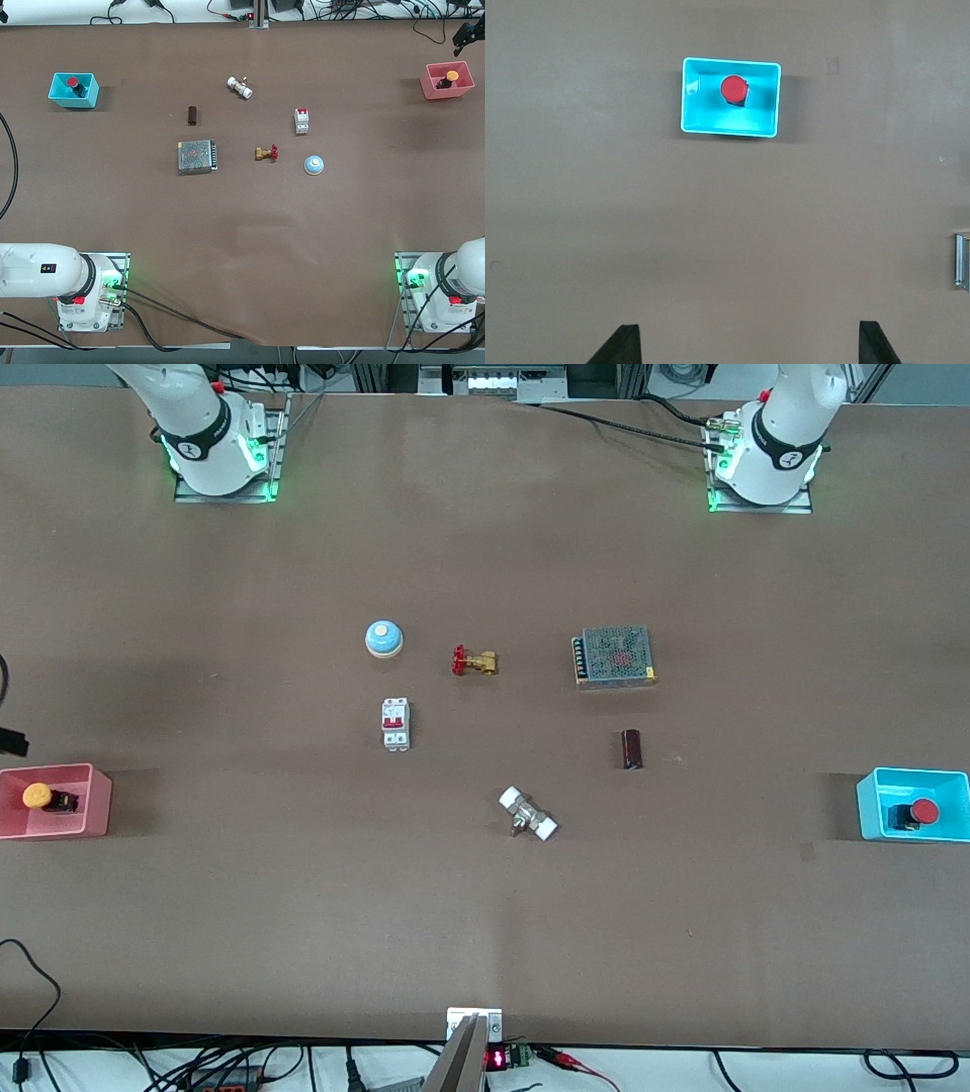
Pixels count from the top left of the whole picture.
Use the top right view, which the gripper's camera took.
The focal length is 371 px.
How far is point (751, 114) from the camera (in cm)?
61.6
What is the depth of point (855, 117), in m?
0.617
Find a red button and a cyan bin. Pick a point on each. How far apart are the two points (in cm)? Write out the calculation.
Red button: at (733, 86), depth: about 53.2 cm
Cyan bin: at (696, 101), depth: about 60.3 cm
Difference in the image plane: about 6.9 cm
Depth difference = 60.3 - 53.2 = 7.1 cm
Straight-line distance = sqrt(difference in the image plane^2 + depth difference^2) = sqrt(6.9^2 + 7.1^2) = 9.9 cm
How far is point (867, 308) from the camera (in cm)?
66.1
